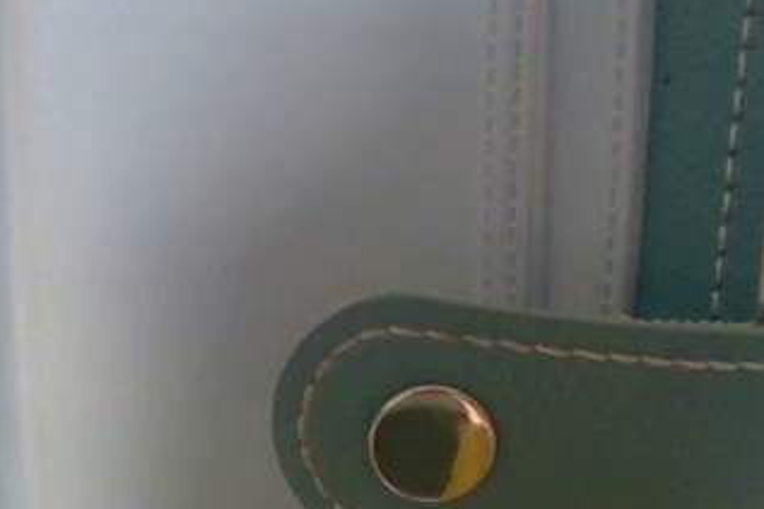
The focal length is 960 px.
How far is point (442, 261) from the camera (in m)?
0.088
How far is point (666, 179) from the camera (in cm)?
8.5
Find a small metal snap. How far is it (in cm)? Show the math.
Location: (430, 435)
Edges: (367, 442), (495, 442)
Size in the image = 495 - 367 = 128 px
Physical size: about 1.0 cm
Distance = focal length * physical size / size in the image = 960 * 1.0 / 128 = 7.5 cm
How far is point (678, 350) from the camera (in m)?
0.075
